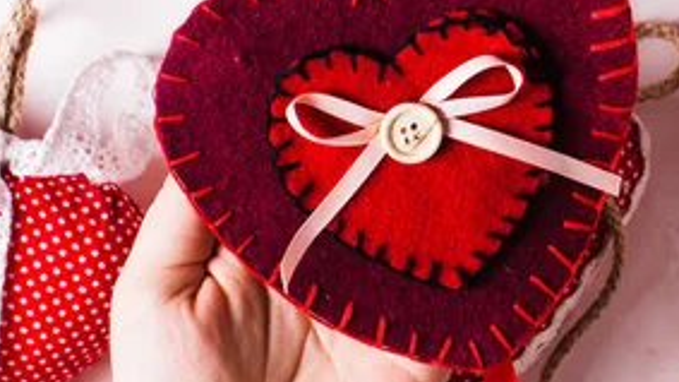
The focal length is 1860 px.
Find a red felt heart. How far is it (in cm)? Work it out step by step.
Position in the image: (411, 227)
Edges: (185, 188), (637, 78)
Size in the image = sqrt((637 - 185)^2 + (188 - 78)^2) = 465 px
Real size ≈ 11.7 cm
Depth = focal length * real size / size in the image = 1860 * 11.7 / 465 = 46.8 cm
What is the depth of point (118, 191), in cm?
53.4
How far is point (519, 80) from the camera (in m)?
0.456
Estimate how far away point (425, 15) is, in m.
0.470
